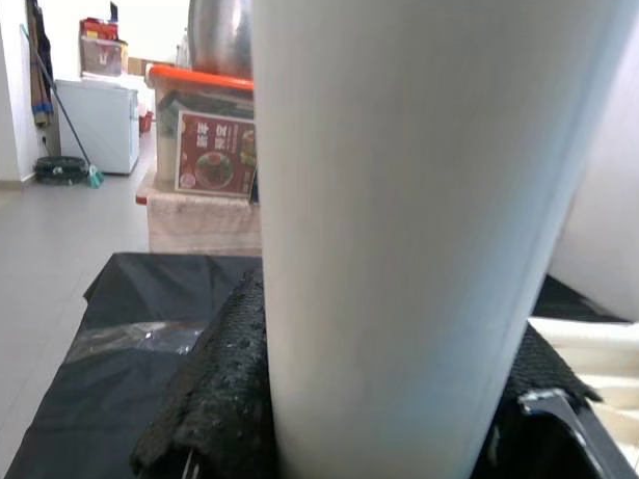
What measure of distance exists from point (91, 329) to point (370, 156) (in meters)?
0.518

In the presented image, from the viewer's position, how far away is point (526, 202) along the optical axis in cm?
5.6

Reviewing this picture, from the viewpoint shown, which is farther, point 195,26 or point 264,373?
point 195,26

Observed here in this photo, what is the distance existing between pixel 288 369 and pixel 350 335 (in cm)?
1.0

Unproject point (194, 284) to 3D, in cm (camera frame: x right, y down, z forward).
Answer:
(-17.9, 6.4, 61.0)

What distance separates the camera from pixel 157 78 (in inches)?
35.77

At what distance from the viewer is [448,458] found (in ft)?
0.202

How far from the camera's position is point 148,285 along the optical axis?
1.937 ft

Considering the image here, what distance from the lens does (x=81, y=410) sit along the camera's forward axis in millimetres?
379

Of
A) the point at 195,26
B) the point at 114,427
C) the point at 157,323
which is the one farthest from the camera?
the point at 195,26

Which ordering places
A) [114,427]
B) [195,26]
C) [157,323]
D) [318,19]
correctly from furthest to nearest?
1. [195,26]
2. [157,323]
3. [114,427]
4. [318,19]

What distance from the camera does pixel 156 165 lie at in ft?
3.307

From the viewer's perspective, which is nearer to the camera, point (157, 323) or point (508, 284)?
point (508, 284)

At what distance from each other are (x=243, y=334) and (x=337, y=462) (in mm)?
23

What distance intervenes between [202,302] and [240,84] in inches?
22.19

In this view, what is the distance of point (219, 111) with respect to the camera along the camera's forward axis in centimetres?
96.0

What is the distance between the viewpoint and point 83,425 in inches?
14.37

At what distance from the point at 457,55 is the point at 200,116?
97.1cm

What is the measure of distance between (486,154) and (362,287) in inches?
0.97

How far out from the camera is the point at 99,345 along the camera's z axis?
0.461 m

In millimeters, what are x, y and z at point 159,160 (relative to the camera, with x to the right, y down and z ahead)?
(-374, -185, 992)

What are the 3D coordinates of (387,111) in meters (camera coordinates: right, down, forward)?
(0.008, -0.016, 0.052)

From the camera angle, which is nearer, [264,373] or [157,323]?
[264,373]
